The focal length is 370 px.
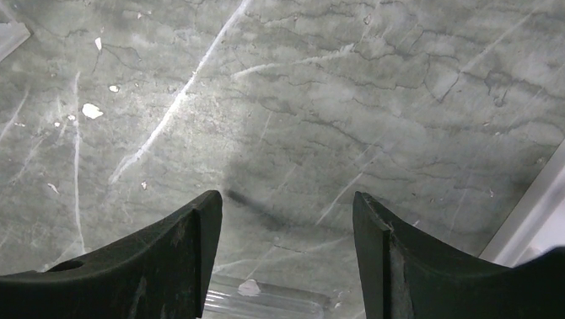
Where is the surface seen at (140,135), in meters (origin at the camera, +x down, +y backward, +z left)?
(-0.010, -0.156, 0.059)

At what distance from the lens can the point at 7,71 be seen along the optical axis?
0.155 m

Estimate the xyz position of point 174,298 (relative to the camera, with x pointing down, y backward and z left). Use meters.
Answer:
(0.037, -0.099, 0.029)

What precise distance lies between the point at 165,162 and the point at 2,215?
3.74 inches

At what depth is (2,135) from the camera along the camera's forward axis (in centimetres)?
16.7

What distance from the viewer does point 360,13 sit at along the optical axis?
4.88 inches

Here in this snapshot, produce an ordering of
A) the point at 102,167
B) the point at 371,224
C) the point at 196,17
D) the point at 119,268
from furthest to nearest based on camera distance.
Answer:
the point at 102,167 > the point at 196,17 > the point at 371,224 > the point at 119,268

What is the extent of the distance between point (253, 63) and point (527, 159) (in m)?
0.110

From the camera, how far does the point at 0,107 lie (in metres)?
0.162

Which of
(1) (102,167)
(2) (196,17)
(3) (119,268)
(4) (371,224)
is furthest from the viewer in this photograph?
(1) (102,167)

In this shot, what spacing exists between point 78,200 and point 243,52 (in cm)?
10.7

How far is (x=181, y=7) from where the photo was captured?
0.133 metres

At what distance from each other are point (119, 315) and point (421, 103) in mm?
114

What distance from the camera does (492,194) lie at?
0.463ft

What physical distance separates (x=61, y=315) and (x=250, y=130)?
4.02 inches

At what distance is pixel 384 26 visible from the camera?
0.125 metres

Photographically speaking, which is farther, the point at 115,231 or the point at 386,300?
the point at 115,231

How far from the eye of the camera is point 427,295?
6.2 centimetres

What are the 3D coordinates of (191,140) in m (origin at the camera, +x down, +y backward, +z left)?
(-0.008, -0.153, 0.038)

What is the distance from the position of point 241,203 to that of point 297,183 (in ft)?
0.089

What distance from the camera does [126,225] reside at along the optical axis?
0.176 metres

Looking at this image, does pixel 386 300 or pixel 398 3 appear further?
pixel 398 3
